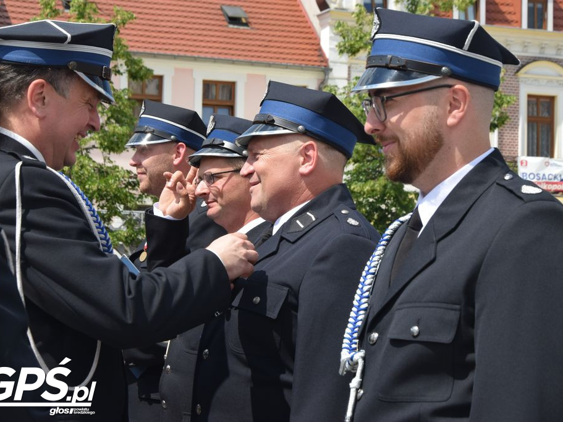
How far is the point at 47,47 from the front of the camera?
321 centimetres

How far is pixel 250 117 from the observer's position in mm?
23367

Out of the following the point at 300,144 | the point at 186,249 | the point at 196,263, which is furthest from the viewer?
the point at 186,249

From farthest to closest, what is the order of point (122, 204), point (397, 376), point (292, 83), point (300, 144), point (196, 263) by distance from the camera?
point (292, 83) > point (122, 204) > point (300, 144) > point (196, 263) > point (397, 376)

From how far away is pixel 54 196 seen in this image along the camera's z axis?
300 cm

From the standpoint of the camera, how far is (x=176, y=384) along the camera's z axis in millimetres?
4180

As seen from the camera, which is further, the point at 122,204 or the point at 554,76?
the point at 554,76

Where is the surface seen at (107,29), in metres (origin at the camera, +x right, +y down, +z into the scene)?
(-0.64, -0.67, 3.42)

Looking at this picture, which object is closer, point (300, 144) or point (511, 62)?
point (511, 62)

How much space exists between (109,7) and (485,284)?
21695 millimetres

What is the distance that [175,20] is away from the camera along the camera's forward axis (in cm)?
2367

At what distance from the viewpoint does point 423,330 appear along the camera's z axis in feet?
8.33

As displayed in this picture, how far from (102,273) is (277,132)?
142 cm

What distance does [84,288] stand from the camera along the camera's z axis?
2.91m

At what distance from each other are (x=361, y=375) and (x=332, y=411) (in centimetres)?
48

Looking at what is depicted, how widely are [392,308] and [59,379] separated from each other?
1091 millimetres

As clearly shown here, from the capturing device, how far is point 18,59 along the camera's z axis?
3200 mm

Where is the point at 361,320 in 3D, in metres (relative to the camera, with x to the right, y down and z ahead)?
(0.26, 0.36, 2.99)

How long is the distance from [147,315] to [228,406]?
0.90 m

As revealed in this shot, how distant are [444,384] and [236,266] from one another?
3.41 feet

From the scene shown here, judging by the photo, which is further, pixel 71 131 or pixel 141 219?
pixel 141 219

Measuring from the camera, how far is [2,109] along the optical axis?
320 centimetres

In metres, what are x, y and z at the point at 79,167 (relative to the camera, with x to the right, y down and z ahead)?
(-3.64, -0.79, 16.63)
